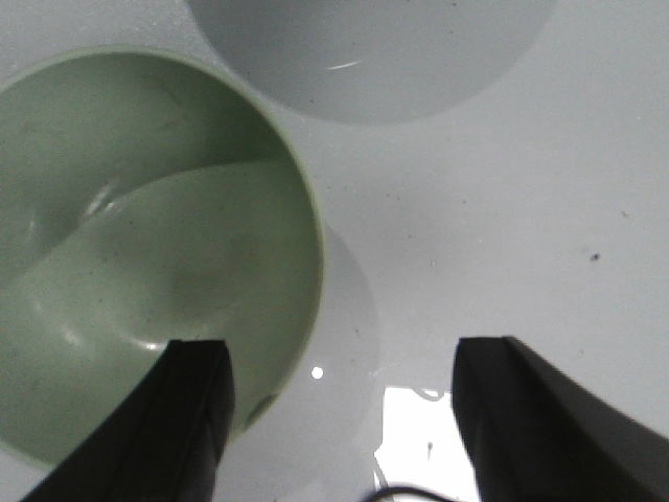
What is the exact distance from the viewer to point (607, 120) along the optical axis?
227mm

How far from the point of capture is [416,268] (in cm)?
22.5

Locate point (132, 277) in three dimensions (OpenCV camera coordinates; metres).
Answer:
(-0.087, 0.017, 0.225)

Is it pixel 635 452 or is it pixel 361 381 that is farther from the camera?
pixel 361 381

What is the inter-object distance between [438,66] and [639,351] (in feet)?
0.493

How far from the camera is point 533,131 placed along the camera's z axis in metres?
0.227

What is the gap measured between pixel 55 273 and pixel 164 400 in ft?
0.533

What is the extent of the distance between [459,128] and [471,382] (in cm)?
15.5

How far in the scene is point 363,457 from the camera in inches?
8.69

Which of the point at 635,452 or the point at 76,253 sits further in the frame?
the point at 76,253

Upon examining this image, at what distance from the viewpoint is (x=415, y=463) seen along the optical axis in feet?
0.723

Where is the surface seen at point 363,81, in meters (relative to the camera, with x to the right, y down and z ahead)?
(0.014, -0.070, 0.229)

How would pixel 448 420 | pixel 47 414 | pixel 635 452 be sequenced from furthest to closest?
pixel 448 420
pixel 47 414
pixel 635 452

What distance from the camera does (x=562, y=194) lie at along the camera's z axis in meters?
0.225

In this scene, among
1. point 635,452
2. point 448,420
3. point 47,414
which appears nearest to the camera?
point 635,452

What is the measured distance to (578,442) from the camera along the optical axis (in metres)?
0.075

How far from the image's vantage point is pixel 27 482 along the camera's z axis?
22.2 centimetres

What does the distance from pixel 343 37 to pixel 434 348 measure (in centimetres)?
14.3

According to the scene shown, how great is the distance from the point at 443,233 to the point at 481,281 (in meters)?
0.026

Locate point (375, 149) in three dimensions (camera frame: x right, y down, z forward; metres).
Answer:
(0.020, -0.040, 0.227)

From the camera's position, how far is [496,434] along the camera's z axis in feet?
0.267

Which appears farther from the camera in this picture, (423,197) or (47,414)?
(423,197)

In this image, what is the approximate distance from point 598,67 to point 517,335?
123 millimetres
